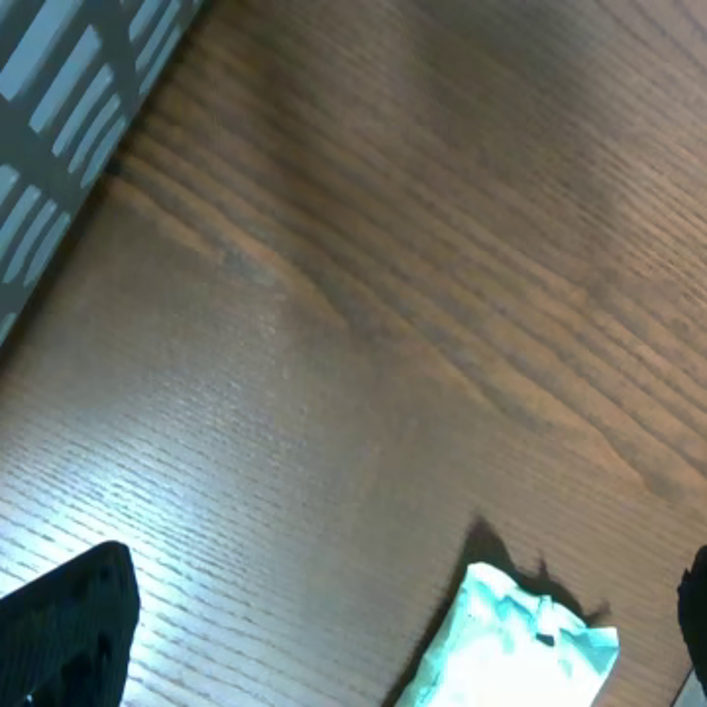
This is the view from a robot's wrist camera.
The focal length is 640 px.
**Question:** If this photo were mirrored left to right, would the pale green packet near (515, 654) end up on the right half?
A) yes
B) no
**Answer:** B

**Question:** If arms enter from the left and right edges of the photo and the nearer arm always does the grasp, should the left arm take the pale green packet near (515, 654)?
A) yes
B) no
**Answer:** B

